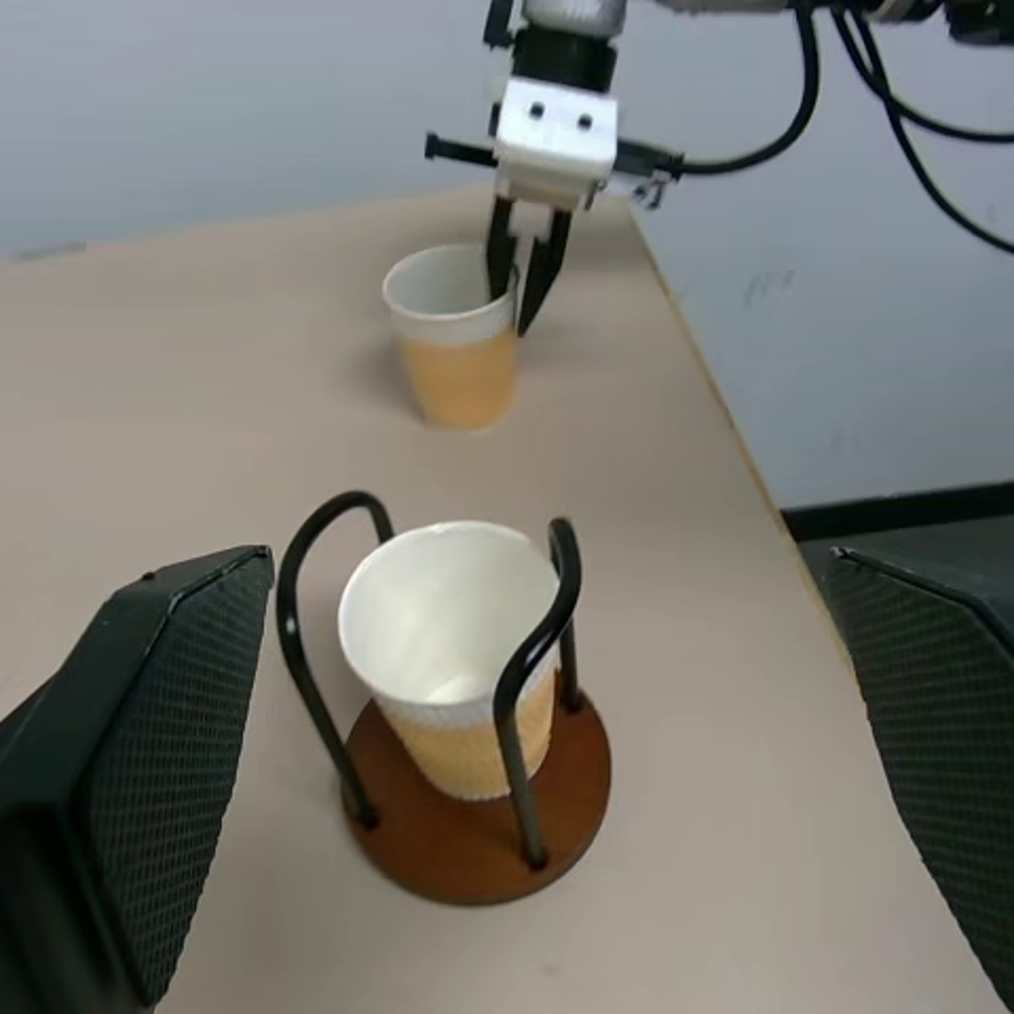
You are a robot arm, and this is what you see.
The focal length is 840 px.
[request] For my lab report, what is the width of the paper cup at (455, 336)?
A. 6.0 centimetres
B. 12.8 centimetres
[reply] A. 6.0 centimetres
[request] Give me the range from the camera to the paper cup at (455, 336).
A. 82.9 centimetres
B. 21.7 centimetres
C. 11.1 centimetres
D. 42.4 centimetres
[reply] D. 42.4 centimetres
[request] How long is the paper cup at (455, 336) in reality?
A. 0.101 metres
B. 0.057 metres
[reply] A. 0.101 metres
